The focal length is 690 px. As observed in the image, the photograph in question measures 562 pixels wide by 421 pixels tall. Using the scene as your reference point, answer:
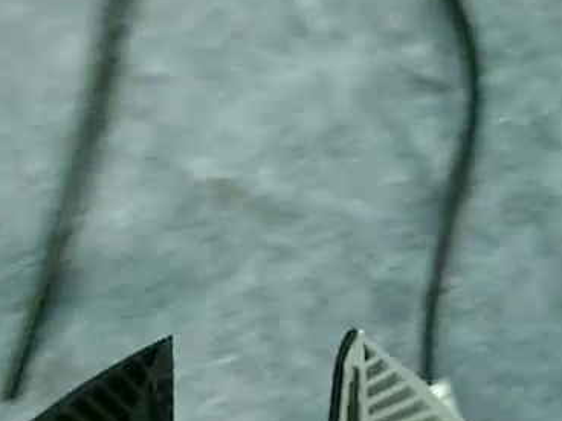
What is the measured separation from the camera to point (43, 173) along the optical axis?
0.482 feet

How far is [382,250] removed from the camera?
0.508ft

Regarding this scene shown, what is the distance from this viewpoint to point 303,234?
0.503 feet

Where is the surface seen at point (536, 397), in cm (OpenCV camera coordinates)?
(5.7, 4.2, 16.3)

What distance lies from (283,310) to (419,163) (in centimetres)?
4.3

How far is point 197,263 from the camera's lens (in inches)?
5.97

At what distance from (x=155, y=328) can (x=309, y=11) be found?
0.075 m

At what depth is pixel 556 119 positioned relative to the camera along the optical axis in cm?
15.2

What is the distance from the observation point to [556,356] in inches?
6.35

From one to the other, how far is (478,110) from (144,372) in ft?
0.284

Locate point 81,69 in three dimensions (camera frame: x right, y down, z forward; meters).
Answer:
(-0.042, -0.030, 0.144)

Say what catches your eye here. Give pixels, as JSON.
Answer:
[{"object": "thin cord", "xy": [471, 122]}]

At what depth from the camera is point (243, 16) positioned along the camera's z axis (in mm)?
144

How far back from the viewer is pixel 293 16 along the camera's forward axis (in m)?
0.145

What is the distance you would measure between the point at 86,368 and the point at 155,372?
4.4 centimetres
